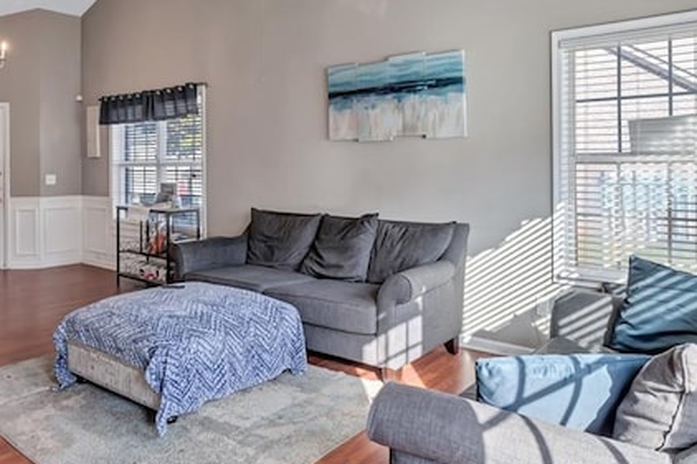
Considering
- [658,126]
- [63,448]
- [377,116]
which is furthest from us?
[377,116]

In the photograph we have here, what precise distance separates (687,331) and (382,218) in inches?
98.8

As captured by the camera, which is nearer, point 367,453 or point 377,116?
point 367,453

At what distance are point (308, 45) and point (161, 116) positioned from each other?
82.1 inches

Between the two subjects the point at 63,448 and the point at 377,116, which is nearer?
the point at 63,448

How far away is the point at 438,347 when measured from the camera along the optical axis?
4164 mm

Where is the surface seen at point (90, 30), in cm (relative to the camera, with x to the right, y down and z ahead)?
(-328, -255, 718)

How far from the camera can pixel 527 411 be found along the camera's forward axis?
5.20 feet

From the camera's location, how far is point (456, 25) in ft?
13.4

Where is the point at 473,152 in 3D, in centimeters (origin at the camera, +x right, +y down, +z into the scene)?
(87, -56, 409)

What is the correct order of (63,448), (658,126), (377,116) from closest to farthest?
(63,448), (658,126), (377,116)

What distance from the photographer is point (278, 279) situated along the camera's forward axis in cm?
423

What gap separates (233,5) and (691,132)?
4.02 metres

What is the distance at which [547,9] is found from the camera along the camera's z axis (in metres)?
3.72

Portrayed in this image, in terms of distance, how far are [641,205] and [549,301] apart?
83cm

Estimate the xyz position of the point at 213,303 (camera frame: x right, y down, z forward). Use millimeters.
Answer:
(-755, 393, 3300)

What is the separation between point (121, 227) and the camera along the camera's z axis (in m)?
6.80

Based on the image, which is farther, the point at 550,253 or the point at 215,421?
the point at 550,253

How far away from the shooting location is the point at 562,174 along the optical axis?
3.79 meters

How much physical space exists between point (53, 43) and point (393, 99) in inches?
197

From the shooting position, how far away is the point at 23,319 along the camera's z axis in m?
4.82

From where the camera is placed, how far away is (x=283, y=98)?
516 cm

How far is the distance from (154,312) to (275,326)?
2.19 feet
